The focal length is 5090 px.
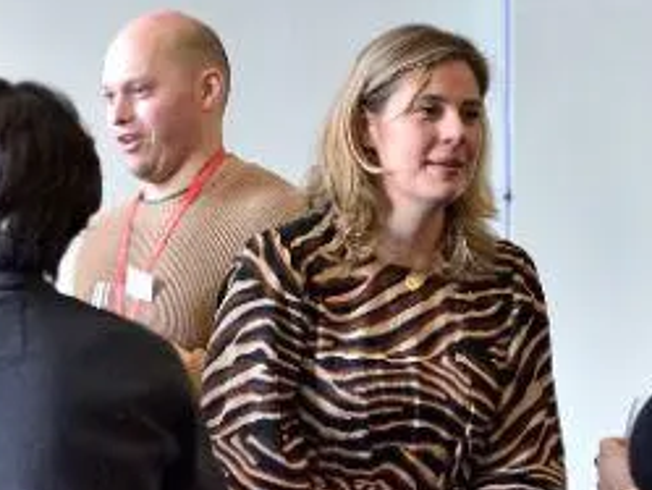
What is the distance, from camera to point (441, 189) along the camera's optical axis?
277 inches

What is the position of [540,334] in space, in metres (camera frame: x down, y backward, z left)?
(0.13, -7.22, -0.30)

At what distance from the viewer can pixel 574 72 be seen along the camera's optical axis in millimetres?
11336

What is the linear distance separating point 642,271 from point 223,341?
457 cm

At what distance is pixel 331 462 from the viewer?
6.90m

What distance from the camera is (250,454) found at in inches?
267

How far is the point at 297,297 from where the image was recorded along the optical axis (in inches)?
273

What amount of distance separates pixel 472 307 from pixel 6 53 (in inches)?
185

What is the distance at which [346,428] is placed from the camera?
6884 mm

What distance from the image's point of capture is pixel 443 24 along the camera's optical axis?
11502 millimetres

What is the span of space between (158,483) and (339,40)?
20.7 ft

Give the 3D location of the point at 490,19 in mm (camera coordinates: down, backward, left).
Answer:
(-511, -11524, -374)

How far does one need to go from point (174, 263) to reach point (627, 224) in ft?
11.1

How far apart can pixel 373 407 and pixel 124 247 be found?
1.56 m

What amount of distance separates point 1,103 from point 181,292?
9.07ft

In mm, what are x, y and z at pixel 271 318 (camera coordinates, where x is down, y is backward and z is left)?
(99, -6874, 74)

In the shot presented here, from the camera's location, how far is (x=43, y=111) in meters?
5.34

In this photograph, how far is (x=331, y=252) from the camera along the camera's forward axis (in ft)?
23.0
